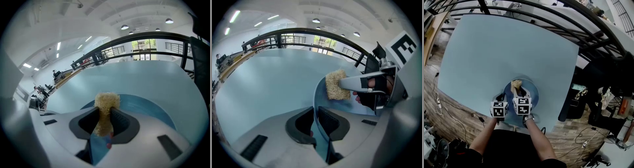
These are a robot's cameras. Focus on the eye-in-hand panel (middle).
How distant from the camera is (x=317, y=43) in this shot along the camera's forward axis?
505.8cm

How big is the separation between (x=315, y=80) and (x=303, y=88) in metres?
0.059

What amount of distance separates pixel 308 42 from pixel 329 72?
22.417ft

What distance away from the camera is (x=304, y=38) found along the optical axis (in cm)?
451.7

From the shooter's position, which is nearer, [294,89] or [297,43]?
[294,89]

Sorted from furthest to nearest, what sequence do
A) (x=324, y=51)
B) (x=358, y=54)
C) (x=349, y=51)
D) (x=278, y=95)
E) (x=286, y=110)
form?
(x=324, y=51) > (x=349, y=51) > (x=358, y=54) > (x=278, y=95) > (x=286, y=110)

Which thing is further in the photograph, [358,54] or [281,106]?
[358,54]

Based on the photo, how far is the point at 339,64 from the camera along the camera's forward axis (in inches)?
14.84

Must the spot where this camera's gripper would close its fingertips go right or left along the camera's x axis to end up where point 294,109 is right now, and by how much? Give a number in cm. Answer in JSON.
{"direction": "left", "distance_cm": 6.0}

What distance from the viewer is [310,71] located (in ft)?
0.739

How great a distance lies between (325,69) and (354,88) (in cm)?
19.6

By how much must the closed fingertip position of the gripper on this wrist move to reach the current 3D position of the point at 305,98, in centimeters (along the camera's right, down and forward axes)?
(-3.5, -0.6, 2.1)

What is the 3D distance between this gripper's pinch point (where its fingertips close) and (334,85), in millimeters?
65

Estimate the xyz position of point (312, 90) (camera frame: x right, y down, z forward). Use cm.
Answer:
(-0.9, 2.9, 15.4)

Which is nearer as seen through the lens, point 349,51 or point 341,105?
point 341,105

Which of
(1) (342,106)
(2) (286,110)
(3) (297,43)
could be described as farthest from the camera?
(3) (297,43)

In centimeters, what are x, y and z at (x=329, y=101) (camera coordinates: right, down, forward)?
(4.4, 6.3, 14.5)

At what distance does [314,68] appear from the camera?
0.247 metres

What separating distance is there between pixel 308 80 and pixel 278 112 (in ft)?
0.449

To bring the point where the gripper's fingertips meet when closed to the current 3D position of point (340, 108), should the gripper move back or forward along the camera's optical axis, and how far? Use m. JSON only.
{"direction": "forward", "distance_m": 0.029}

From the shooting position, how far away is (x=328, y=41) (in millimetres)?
4762

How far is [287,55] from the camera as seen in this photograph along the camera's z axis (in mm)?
320

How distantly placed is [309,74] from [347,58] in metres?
5.815

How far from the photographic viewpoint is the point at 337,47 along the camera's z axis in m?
5.052

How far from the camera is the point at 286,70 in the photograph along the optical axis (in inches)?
7.73

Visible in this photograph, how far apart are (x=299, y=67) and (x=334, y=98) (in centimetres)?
19.9

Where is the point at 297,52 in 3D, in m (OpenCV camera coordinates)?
(-0.164, -0.257, 0.383)
